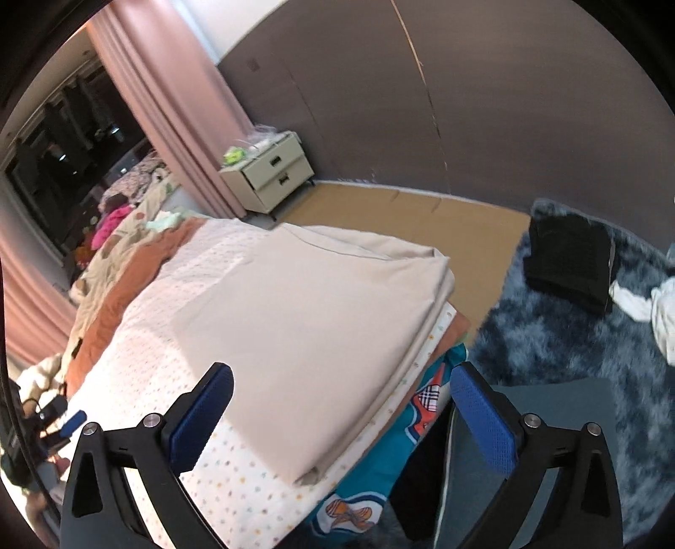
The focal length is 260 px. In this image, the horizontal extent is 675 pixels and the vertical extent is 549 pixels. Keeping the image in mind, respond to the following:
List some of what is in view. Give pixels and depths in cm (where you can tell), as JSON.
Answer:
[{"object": "shaggy blue rug", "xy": [561, 338]}, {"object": "folded beige cloth", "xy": [291, 334], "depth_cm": 32.2}, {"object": "floor", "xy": [405, 220], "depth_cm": 110.8}]

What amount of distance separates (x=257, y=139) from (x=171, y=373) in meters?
1.524

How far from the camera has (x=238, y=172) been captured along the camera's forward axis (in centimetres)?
130.2

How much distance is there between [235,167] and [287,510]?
159.3 cm

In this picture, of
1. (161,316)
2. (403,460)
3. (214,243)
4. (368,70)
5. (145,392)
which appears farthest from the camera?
(368,70)

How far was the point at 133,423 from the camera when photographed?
15.25 inches

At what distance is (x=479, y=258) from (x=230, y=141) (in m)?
1.667

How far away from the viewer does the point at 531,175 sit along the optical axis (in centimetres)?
71.2

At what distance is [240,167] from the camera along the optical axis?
1.297m

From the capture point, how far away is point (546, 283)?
617 millimetres

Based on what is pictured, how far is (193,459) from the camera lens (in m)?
0.067

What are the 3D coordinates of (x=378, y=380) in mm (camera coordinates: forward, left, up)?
(251, -40, -90)

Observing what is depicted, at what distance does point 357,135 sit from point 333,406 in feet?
4.272

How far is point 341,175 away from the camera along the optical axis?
4.926ft

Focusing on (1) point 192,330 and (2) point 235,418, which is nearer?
(2) point 235,418

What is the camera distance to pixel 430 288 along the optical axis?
29.6 cm

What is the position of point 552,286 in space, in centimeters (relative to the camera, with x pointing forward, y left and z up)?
(60.5, -65.7, 1.4)

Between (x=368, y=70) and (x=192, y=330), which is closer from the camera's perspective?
(x=192, y=330)
